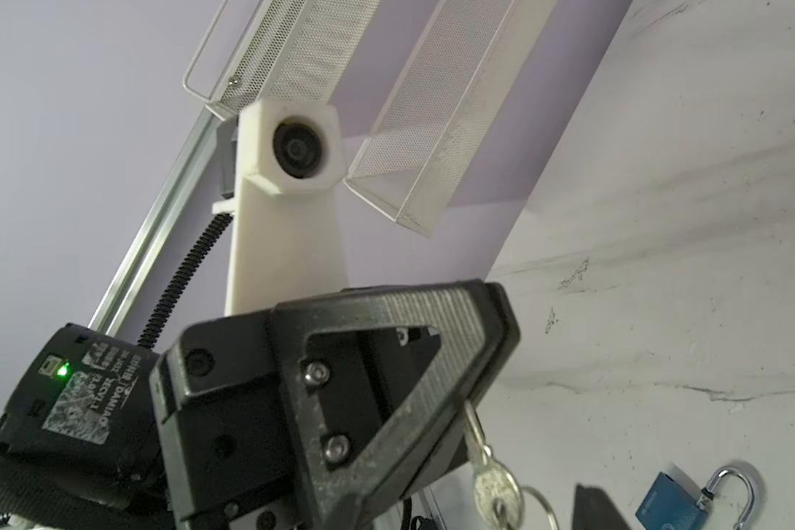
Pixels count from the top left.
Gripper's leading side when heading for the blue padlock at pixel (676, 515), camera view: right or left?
right

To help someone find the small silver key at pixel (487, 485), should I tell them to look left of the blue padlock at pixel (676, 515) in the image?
yes

